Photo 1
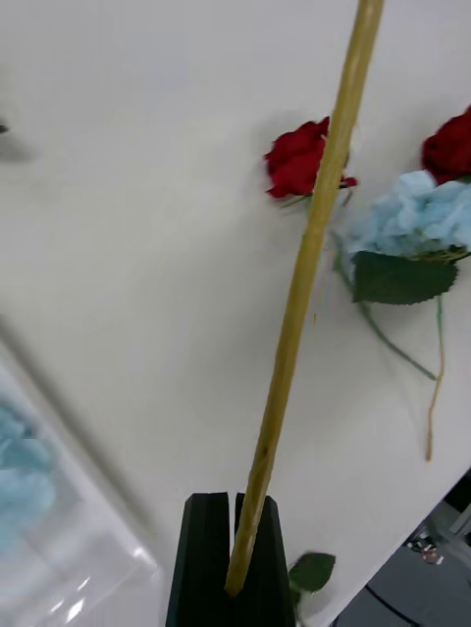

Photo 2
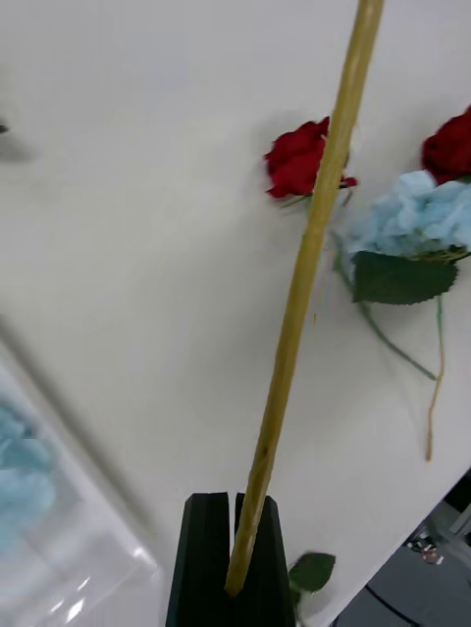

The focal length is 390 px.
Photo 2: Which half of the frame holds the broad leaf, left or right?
Right

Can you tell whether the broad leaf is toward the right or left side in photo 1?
Right

